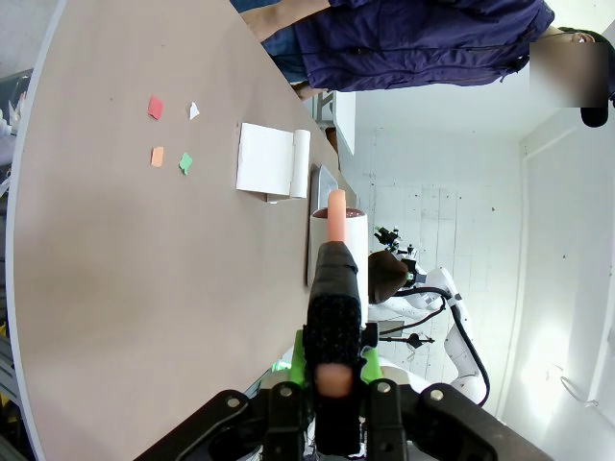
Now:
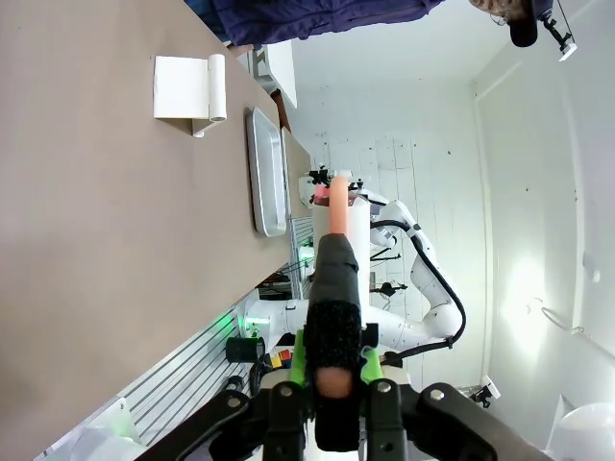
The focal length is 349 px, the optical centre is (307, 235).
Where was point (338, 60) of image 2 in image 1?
[396, 103]
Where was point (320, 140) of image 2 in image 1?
[368, 180]
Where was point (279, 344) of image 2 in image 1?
hidden
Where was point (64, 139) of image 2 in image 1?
[155, 222]
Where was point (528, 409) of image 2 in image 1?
out of view
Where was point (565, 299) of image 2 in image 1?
[585, 371]
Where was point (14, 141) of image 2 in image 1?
[108, 229]
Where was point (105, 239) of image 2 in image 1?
[183, 316]
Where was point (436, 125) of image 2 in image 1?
[483, 180]
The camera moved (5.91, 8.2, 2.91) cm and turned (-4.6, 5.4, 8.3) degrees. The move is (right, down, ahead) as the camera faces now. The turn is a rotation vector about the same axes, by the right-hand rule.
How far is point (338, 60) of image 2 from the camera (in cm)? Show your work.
Same point in image 1: (396, 103)
Lens distortion: too large to triangulate
Depth by eye ≈ 336.7 cm
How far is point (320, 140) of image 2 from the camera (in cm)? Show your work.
Same point in image 1: (368, 180)
Lens distortion: small
Corrected for the turn = (368, 180) rotated by (4.6, -5.4, -8.3) degrees = (325, 146)
Shift in y = 146 - 140 = 6 px, too small to triangulate
Depth by eye ≈ 408.3 cm
